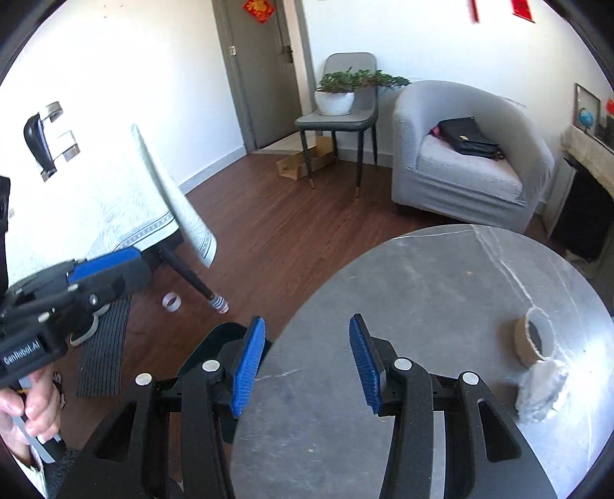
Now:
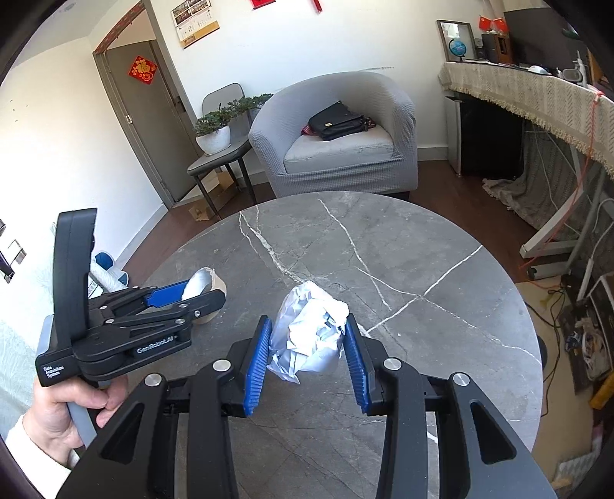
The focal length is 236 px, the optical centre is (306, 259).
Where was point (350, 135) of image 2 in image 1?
[483, 159]
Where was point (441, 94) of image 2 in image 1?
[559, 152]
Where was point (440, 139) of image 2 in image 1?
[542, 193]
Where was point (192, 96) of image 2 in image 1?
[315, 50]
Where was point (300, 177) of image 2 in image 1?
[429, 180]
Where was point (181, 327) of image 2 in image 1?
moved
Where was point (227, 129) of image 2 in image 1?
[352, 96]
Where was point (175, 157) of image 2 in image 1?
[270, 104]
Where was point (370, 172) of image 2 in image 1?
[493, 205]
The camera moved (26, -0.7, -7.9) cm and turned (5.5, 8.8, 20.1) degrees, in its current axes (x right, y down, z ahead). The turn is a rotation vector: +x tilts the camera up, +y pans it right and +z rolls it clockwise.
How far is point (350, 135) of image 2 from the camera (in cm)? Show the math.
In image 1: (483, 159)
Lens distortion: too large to triangulate
Estimated depth ≈ 94.4 cm
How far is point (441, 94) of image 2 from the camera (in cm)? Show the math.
In image 1: (559, 152)
Lens distortion: too large to triangulate
Estimated depth ≈ 100.0 cm
